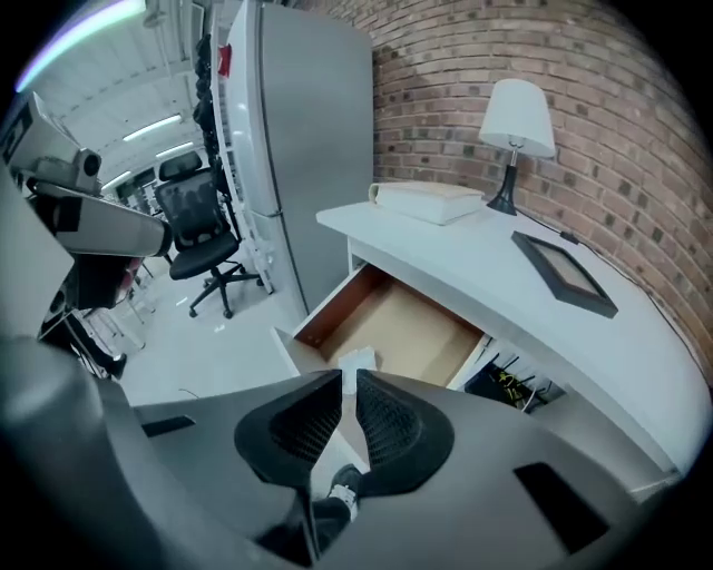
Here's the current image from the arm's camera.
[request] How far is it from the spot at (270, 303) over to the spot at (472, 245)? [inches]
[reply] roughly 49.3 in
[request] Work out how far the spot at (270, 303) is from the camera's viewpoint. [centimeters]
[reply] Roughly 116.0 cm.
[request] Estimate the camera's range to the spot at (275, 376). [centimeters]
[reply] The camera is 76.6 cm from the spot at (275, 376).
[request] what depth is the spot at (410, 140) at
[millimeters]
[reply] I'd say 585 mm.
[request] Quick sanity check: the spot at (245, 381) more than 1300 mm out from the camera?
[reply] No.
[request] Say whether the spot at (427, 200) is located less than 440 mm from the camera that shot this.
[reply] Yes.
